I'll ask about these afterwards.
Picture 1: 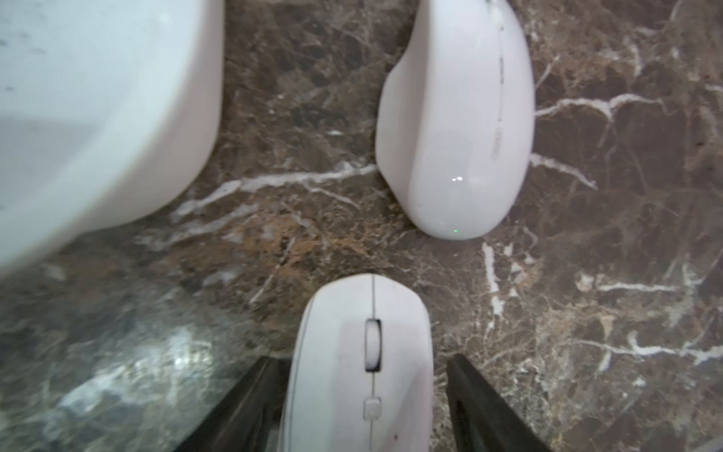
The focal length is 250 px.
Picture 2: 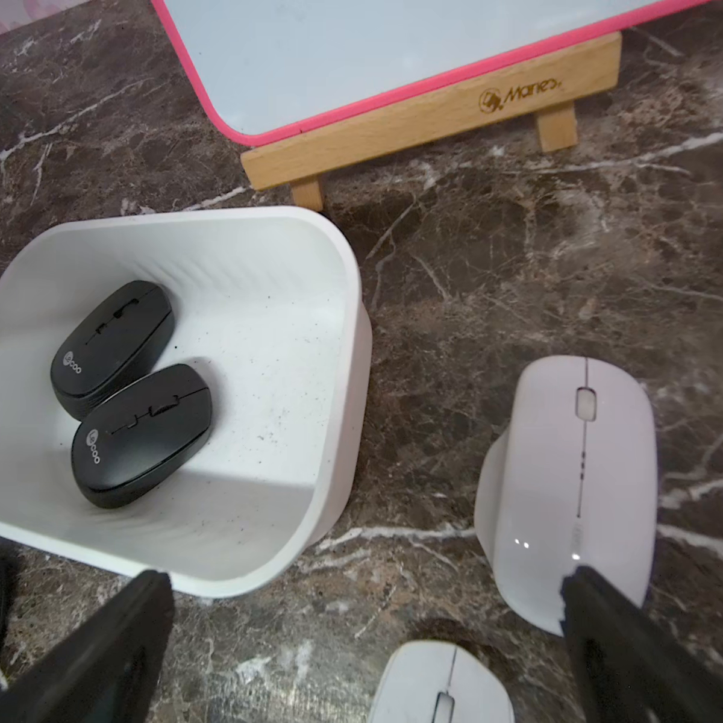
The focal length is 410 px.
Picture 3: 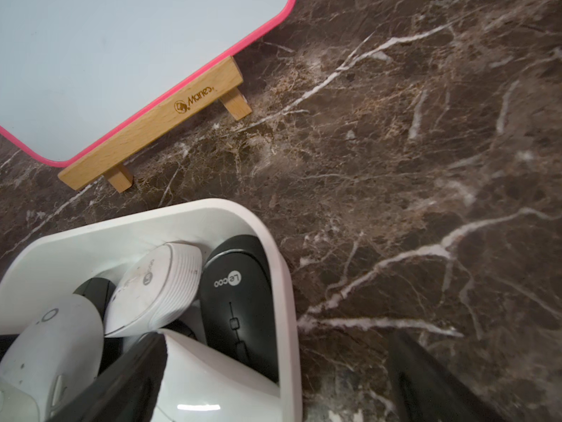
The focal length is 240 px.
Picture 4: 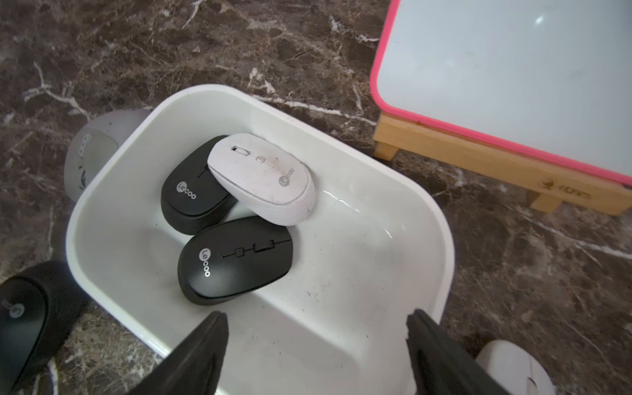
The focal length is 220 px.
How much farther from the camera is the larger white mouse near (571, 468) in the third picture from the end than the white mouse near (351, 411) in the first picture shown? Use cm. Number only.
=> 7.5
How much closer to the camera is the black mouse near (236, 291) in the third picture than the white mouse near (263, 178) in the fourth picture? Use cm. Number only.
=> 2.8
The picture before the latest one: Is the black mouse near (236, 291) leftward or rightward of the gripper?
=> left
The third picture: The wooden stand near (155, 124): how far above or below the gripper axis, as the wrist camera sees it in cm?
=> up by 5.7
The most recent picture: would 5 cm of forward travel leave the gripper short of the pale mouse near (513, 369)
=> No.
